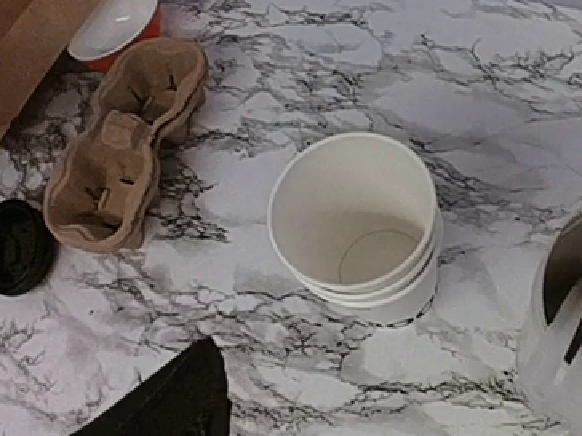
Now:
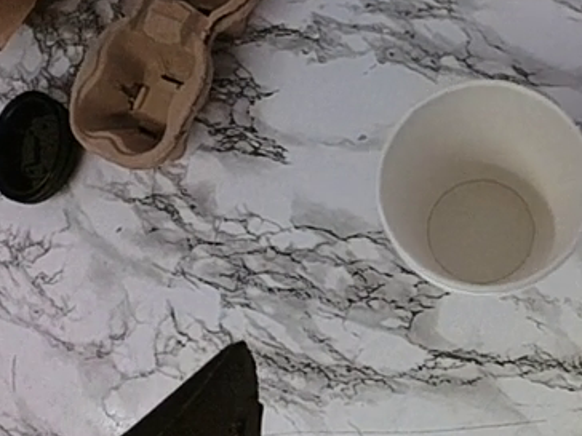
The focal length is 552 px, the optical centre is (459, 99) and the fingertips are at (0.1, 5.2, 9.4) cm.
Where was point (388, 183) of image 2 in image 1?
[283, 234]
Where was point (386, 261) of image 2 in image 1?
[315, 313]
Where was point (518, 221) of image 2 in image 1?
[416, 261]
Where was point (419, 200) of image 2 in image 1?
[325, 252]
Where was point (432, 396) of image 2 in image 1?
[366, 427]
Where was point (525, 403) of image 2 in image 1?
[450, 424]
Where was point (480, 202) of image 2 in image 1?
[382, 250]
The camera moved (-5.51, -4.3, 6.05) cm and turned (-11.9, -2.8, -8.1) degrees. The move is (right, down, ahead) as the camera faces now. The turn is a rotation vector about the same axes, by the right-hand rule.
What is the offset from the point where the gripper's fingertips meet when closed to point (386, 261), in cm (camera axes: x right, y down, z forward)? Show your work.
Same point in image 1: (315, 313)
Lens distortion: too large to triangulate
Estimated depth: about 34.1 cm
Right of the camera: about -4.7 cm
Down from the camera: about 10.4 cm
Offset = (right, down, depth) - fingertips = (-4.7, 10.4, 34.1) - (0.1, 5.2, 9.4) = (-4.8, 5.2, 24.7) cm
If I closed now, would that point be between the fingertips? no
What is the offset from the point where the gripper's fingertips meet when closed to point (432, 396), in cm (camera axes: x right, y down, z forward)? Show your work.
Same point in image 1: (366, 427)
Lens distortion: too large to triangulate
Estimated depth: about 30.4 cm
Right of the camera: about -1.7 cm
Down from the camera: about 18.2 cm
Offset = (right, down, depth) - fingertips = (-1.7, 18.2, 30.4) - (0.1, 5.2, 9.4) = (-1.8, 13.0, 21.0) cm
If I closed now, would that point be between the fingertips? no
